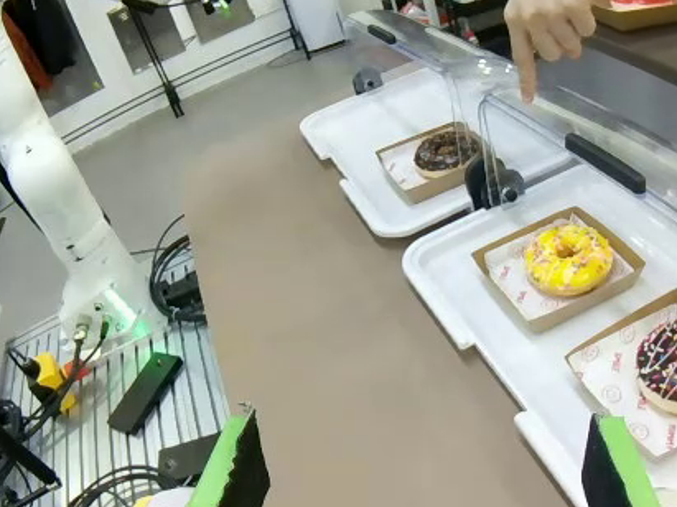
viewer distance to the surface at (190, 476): 73.2 cm
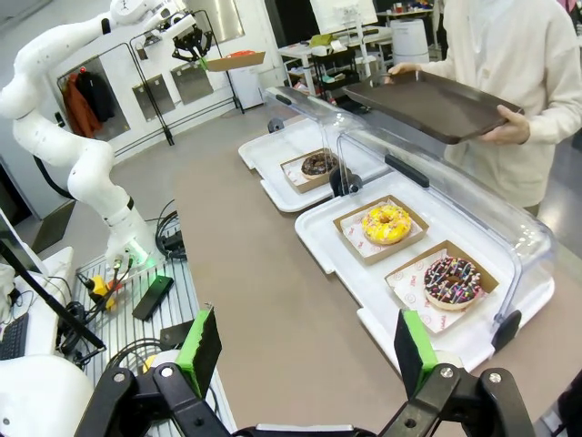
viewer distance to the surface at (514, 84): 51.1 cm
